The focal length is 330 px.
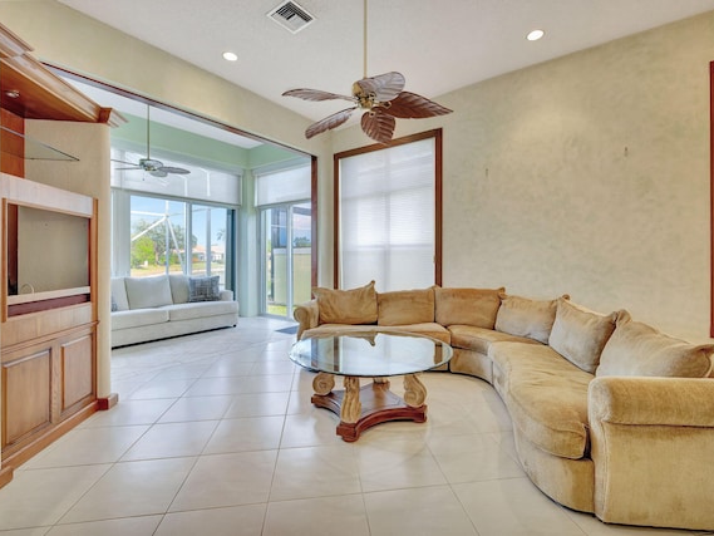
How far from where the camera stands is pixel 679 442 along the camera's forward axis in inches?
54.0

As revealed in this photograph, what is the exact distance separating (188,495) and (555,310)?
3236mm

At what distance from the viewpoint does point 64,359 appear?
92.8 inches

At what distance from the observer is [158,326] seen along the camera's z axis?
4928 mm

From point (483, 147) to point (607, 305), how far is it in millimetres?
2227

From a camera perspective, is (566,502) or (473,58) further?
(473,58)

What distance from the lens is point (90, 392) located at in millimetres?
2652

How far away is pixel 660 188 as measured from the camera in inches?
112

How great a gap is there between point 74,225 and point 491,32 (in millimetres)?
3918

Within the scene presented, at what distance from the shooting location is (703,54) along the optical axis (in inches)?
105

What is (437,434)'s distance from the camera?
2213mm

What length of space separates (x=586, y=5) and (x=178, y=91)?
389 centimetres

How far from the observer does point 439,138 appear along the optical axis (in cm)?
429

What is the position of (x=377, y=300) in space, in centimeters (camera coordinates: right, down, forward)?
(26, 41, 414)

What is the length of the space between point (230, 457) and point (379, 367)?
105 cm

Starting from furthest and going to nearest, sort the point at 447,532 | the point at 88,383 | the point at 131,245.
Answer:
the point at 131,245 > the point at 88,383 > the point at 447,532

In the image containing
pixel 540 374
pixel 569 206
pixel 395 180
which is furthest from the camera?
pixel 395 180

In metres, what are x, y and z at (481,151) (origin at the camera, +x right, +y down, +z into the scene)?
(1.54, -1.44, 3.98)

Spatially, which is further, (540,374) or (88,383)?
(88,383)

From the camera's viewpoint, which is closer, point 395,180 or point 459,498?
point 459,498

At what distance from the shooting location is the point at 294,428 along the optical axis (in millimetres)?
2331

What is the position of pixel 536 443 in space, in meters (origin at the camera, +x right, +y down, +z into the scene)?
(0.92, 0.90, 1.64)

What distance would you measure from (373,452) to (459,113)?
3.95 metres
